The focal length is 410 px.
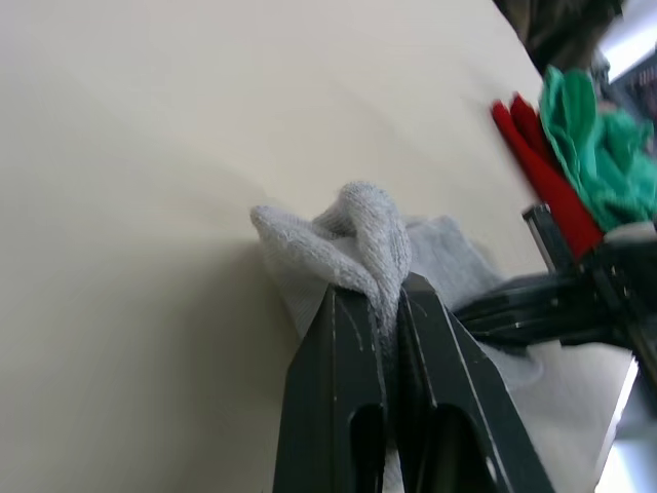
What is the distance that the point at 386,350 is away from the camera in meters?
0.072

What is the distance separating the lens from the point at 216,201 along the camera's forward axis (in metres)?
0.122

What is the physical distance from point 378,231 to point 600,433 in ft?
0.705

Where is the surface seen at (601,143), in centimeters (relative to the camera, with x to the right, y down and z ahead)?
(26.6, -10.0, 39.2)

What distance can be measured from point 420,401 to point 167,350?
0.199ft

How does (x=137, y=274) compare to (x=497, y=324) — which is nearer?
(x=137, y=274)

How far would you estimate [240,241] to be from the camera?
0.120 metres

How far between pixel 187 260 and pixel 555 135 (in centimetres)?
36.0

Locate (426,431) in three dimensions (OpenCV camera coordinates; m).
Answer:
(0.014, 0.027, 0.059)

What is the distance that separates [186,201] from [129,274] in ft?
0.091

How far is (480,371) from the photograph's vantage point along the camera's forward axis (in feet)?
0.207

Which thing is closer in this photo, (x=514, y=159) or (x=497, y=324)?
(x=497, y=324)

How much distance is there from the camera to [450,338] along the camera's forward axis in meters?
0.067

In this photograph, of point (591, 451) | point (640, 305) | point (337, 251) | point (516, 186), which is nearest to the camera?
point (337, 251)

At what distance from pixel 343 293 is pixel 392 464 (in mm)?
32

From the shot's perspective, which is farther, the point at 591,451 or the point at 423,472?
the point at 591,451

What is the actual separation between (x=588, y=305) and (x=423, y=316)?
0.397 ft

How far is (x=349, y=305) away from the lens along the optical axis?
2.81 inches

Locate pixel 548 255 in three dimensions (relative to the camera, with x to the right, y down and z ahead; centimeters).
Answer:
(9.5, 0.4, 17.3)

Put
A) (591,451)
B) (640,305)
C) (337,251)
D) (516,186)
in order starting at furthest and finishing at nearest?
(516,186), (591,451), (640,305), (337,251)

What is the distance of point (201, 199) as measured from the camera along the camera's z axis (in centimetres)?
11.9

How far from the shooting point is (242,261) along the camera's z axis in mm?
117

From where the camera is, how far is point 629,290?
0.493 ft
